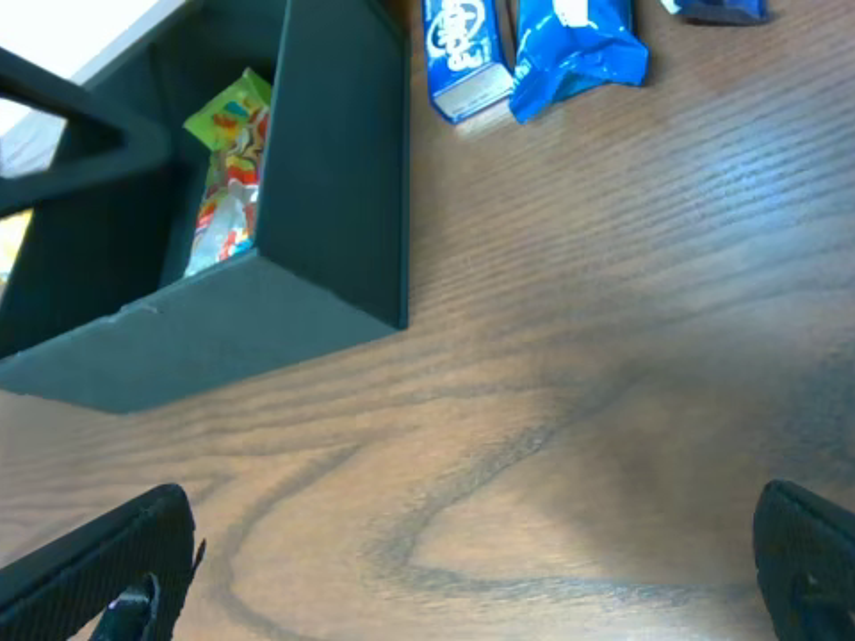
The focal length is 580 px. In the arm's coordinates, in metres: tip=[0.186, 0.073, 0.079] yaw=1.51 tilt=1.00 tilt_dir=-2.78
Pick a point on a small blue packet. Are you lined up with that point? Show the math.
Small blue packet: pixel (583, 52)
Where the gripper would land if lowered straight down: (637, 557)
Gap right in the picture ≈ 0.010 m (measured parallel to the ground, though from here the point appears left of the landing spot)
Gap up in the picture ≈ 0.173 m
Picture right, in the arm's axes = (cos(yaw), sin(yaw)) = (cos(1.51), sin(1.51)) = (0.061, 0.998)
Picture up, in the arm's axes = (-sin(yaw), cos(yaw)) = (-0.998, 0.061)
Move = gap right * picture right + gap up * picture up = 0.010 * (0.061, 0.998) + 0.173 * (-0.998, 0.061) = (-0.172, 0.021) m
New position = tip + move = (0.186, 0.073) + (-0.172, 0.021) = (0.014, 0.094) m
Length of the move = sqrt((-0.172)^2 + 0.021^2) = 0.173 m
Lined up (within 0.02 m)? 0.173 >= 0.02, so no
